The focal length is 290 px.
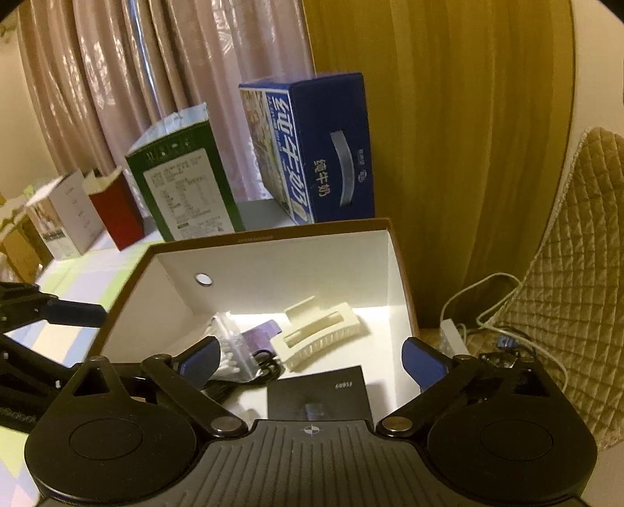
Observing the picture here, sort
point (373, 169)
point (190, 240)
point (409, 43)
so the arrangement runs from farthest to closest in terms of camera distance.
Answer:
point (373, 169) → point (409, 43) → point (190, 240)

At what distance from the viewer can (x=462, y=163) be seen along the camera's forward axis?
452 millimetres

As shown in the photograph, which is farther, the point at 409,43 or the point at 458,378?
the point at 409,43

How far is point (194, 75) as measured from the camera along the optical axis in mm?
1019

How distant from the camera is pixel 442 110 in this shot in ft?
1.291

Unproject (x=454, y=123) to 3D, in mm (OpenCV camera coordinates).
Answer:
(242, -248, 405)

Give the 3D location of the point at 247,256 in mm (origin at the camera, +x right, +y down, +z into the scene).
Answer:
(-60, -14, 275)

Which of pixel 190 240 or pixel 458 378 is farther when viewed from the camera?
pixel 190 240

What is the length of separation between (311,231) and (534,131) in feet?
1.618

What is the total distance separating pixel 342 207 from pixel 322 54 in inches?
9.80

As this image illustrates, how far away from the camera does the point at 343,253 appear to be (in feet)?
0.869

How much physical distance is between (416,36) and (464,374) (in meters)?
0.468

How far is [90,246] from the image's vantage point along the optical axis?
57.1 centimetres

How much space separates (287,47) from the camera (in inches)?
37.82

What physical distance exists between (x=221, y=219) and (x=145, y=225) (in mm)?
275

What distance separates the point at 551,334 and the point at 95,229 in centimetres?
104.4

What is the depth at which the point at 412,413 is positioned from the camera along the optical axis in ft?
0.200

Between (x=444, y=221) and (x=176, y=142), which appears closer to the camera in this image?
(x=176, y=142)

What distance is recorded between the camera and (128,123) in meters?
1.158

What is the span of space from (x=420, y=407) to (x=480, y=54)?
0.517 m

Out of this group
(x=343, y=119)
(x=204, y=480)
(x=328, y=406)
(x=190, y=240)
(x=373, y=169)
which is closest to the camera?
(x=204, y=480)

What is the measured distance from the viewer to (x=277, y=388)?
22.1cm

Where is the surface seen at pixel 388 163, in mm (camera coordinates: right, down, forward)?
(133, -183, 467)
